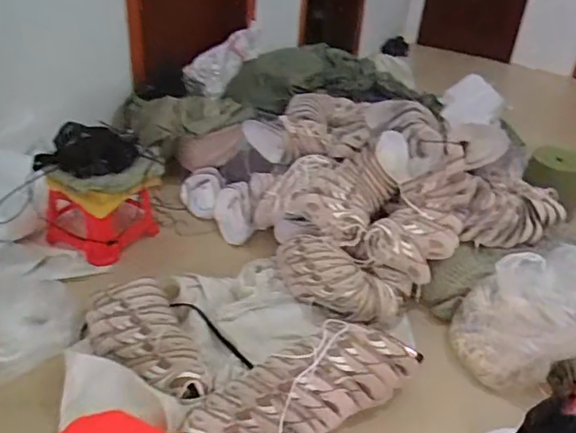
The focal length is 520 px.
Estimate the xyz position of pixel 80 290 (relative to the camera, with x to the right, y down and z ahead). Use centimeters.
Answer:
(-65.8, 23.6, 164.2)

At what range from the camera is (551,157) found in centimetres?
217.9

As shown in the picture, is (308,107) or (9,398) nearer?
(9,398)

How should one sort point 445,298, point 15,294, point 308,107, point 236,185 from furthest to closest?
point 308,107
point 236,185
point 445,298
point 15,294

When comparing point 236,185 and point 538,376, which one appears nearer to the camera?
point 538,376

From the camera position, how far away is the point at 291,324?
153.9 centimetres

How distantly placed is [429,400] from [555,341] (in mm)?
392

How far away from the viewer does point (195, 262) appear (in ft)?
6.36

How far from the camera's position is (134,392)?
3.996ft

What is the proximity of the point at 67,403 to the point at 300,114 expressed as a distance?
150.0 centimetres

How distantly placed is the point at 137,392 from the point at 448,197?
1095 millimetres

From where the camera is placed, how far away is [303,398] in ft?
3.98

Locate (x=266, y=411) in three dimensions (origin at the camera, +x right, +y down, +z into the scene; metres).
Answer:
(-0.049, 0.441, 1.167)

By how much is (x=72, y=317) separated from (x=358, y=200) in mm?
931

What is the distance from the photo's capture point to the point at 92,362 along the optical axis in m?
1.24

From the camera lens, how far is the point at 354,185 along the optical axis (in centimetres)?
173.0

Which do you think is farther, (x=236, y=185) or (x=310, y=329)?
(x=236, y=185)

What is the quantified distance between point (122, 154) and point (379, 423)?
1166mm

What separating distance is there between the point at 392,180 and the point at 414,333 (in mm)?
510

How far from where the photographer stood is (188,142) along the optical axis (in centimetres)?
222.1

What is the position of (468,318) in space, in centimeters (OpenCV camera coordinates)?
(53.7, 30.3, 153.5)

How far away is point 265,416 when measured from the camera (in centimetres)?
116.2

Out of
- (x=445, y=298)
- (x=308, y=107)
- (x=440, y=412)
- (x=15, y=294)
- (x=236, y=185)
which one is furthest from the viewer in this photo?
(x=308, y=107)
